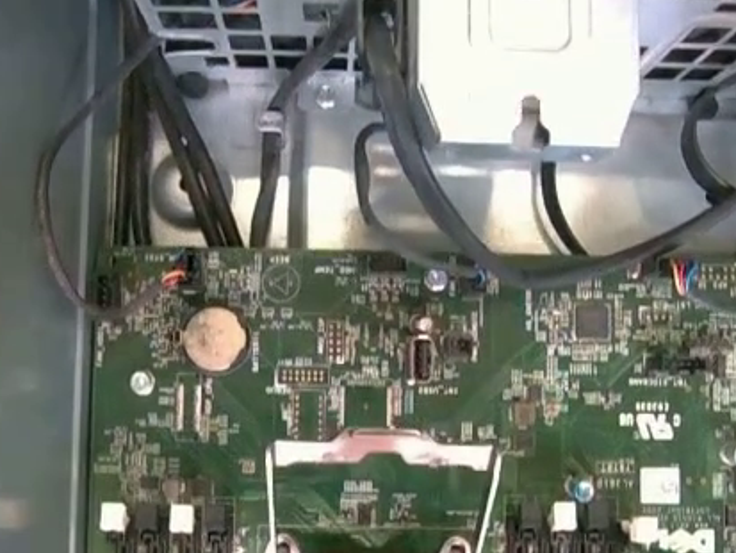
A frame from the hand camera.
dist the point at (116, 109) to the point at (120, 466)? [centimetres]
12.2 cm
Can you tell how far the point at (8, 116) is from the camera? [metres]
0.171 m
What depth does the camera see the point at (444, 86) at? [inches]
6.1 in
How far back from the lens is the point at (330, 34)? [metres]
0.217 m
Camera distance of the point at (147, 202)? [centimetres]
24.7 cm
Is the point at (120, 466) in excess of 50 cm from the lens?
no
